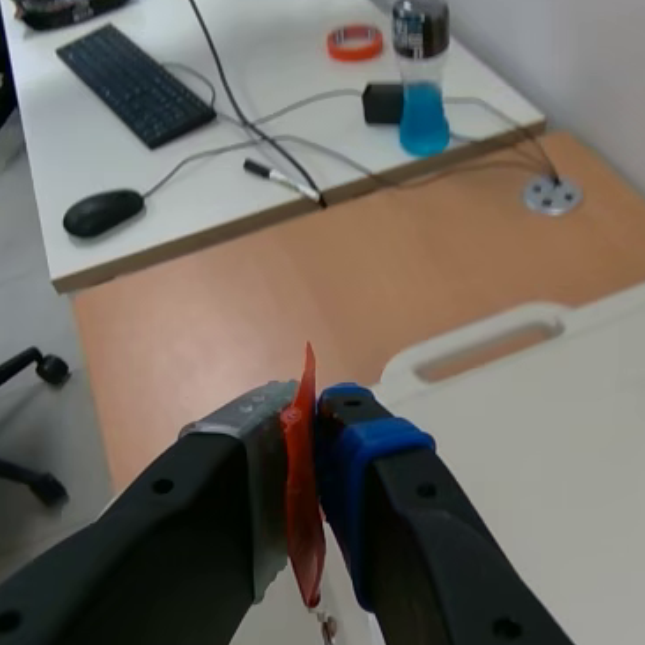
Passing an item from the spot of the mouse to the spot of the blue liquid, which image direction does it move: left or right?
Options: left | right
right
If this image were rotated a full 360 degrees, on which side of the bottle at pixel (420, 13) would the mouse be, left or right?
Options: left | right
left
